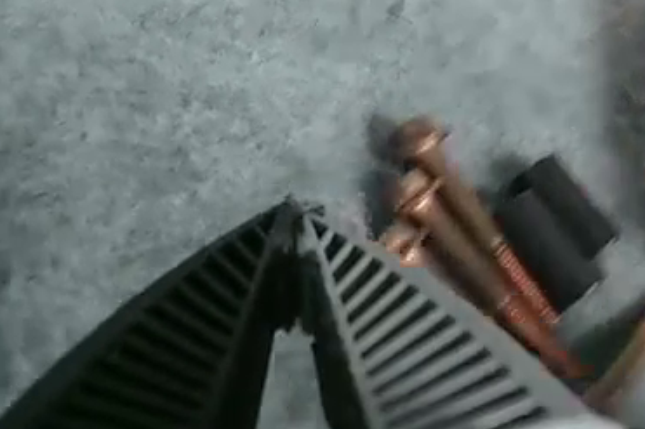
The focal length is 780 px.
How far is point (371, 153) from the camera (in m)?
0.23
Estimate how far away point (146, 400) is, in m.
0.09
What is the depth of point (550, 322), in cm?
20.8
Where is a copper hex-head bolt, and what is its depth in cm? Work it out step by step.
Location: (466, 261)
Edge pixels: (401, 177), (568, 377)
Apparent span = √((568 − 401)² + (377 − 177)²) = 261 px
Physical span ≈ 6.6 cm
Depth = focal length × physical span / apparent span = 780 × 6.6 / 261 = 19.7 cm
